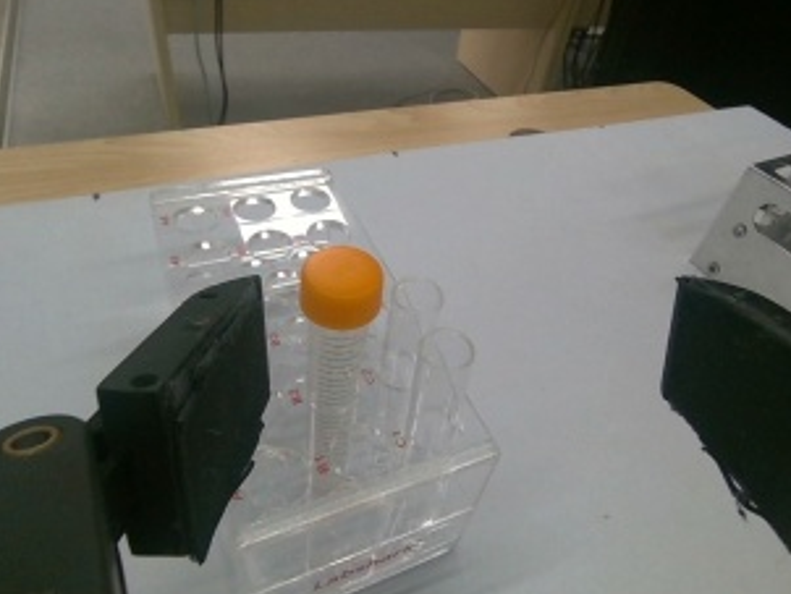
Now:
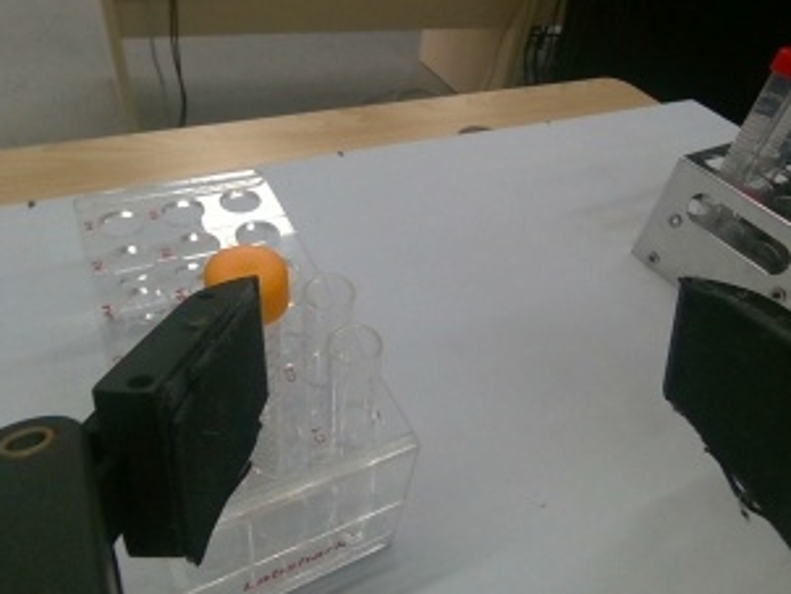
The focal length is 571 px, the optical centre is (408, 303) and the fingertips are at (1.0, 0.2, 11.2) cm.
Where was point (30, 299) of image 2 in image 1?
[97, 290]
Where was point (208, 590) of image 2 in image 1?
[282, 588]
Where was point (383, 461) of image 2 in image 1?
[462, 469]
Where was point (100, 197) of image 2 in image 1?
[174, 192]
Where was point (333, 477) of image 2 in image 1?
[414, 483]
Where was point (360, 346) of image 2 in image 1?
[446, 351]
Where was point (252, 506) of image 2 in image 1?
[335, 509]
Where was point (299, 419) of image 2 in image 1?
[379, 422]
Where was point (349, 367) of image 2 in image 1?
[432, 371]
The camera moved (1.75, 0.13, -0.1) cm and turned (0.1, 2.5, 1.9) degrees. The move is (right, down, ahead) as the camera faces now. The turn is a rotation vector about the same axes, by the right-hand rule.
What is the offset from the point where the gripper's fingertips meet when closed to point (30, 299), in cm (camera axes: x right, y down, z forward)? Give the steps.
Same point in image 1: (97, 290)
Lens distortion: small
With the camera's turn undone = (97, 290) rotated by (-0.1, -2.5, -1.9) degrees = (64, 302)
Parallax in x = 64 - 30 = 34 px
Pixels from centre = 64 - 408 = -344 px
Depth = (focal length * move right - pixels from centre * move ahead) / parallax = (571 * 1.75 - (-344) * (-0.1)) / 34 = (999.25 - 34.4) / 34 = 964.85 / 34 = 28.4 cm
Right of the camera ≈ -19.0 cm
Down from the camera ≈ -0.2 cm
From the fingertips = (right, down, depth) - fingertips = (-19.0, -0.2, 28.4) - (1.0, 0.2, 11.2) = (-20.0, -0.4, 17.2) cm
Is that point where the fingertips would close? no
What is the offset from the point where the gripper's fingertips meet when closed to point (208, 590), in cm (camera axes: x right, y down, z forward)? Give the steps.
Same point in image 1: (282, 588)
Lens distortion: small
With the camera's turn undone = (282, 588) rotated by (-0.1, -2.5, -1.9) degrees = (265, 597)
Parallax in x = 265 - 208 = 57 px
Pixels from centre = 265 - 408 = -143 px
Depth = (focal length * move right - pixels from centre * move ahead) / parallax = (571 * 1.75 - (-143) * (-0.1)) / 57 = (999.25 - 14.3) / 57 = 984.95 / 57 = 17.3 cm
Right of the camera = (x - centre x) * depth / focal length = (208 - 408) * 17.3 / 571 = -6.1 cm
Down from the camera = (y - centre y) * depth / focal length = (590 - 303) * 17.3 / 571 = 8.7 cm
From the fingertips = (right, down, depth) - fingertips = (-6.1, 8.7, 17.3) - (1.0, 0.2, 11.2) = (-7.1, 8.5, 6.1) cm
Is that point where the fingertips would close? no
